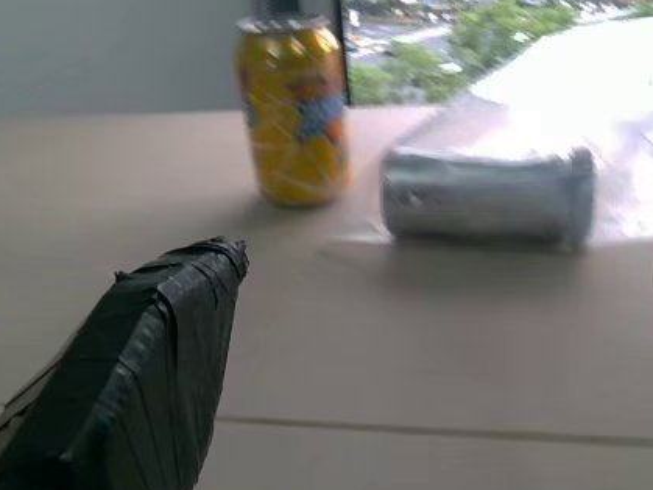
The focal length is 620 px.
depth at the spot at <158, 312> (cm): 7.3
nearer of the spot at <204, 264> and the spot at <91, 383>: spot at <91, 383>
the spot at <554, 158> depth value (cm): 29.1
